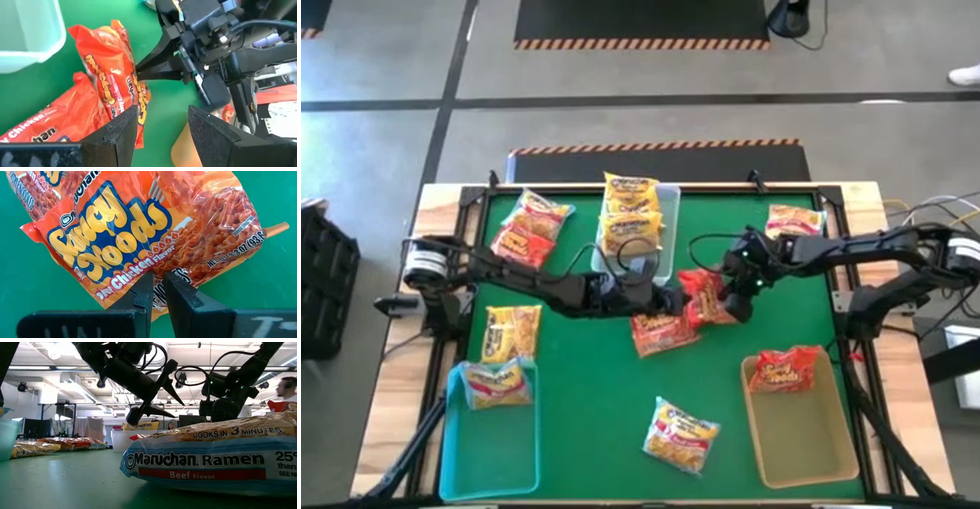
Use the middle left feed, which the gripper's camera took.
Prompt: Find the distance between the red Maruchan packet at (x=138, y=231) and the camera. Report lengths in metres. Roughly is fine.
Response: 0.10 metres

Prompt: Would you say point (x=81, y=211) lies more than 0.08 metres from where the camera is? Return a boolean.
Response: True

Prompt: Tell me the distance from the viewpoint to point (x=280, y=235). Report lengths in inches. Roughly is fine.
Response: 4 inches

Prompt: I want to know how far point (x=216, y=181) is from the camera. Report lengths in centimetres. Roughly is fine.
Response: 9 centimetres

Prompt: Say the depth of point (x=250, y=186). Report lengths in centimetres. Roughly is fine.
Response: 12 centimetres

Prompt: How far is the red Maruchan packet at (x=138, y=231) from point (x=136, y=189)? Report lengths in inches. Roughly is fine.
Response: 1 inch

